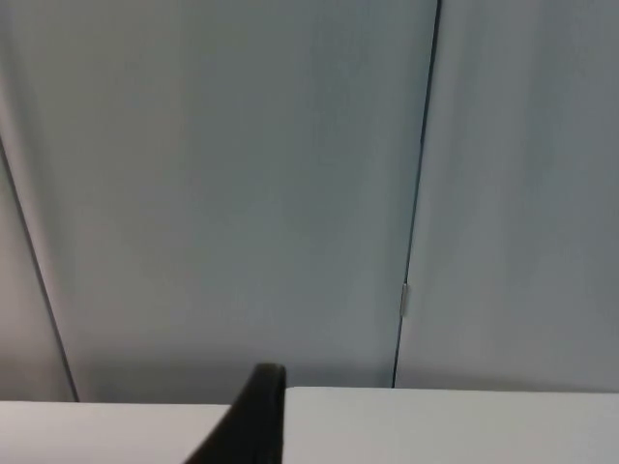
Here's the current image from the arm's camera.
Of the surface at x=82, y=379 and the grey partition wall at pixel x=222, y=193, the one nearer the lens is the grey partition wall at pixel x=222, y=193.
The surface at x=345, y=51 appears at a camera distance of 52.3 centimetres.
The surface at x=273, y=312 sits 69.3 centimetres from the camera.
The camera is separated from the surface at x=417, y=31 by 51.1 centimetres.
